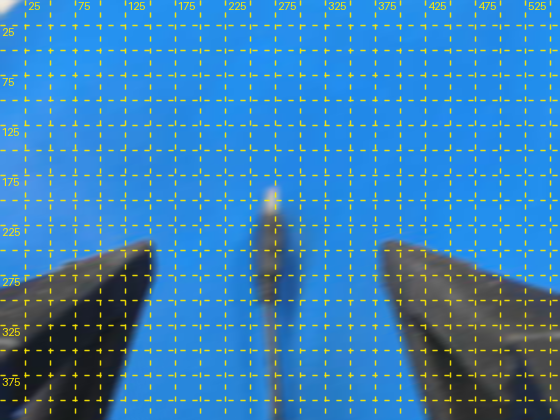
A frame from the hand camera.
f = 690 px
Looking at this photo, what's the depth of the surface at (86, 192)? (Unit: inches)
10.3 inches
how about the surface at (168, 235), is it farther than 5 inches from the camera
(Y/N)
Y
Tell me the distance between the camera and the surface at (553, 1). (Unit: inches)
15.1 inches
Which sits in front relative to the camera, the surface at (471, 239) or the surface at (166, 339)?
The surface at (166, 339)
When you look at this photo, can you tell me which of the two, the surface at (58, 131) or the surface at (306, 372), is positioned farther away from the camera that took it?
The surface at (58, 131)
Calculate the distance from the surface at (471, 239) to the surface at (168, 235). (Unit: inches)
4.7 inches
